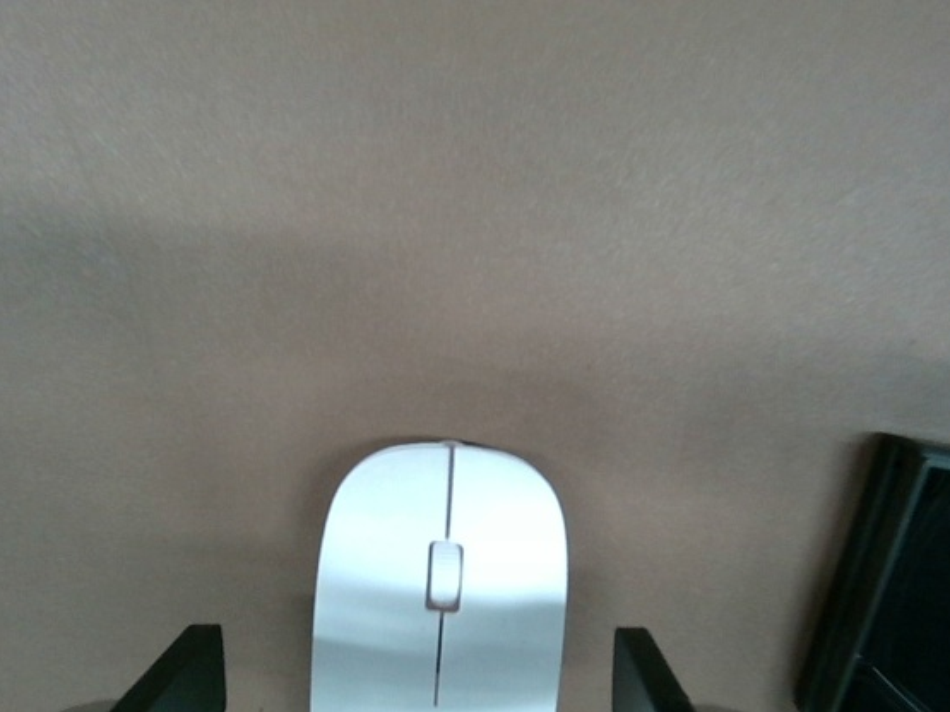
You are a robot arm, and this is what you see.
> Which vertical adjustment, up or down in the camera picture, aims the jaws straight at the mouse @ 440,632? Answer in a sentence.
In the camera picture, the vertical way to aim at the mouse @ 440,632 is up.
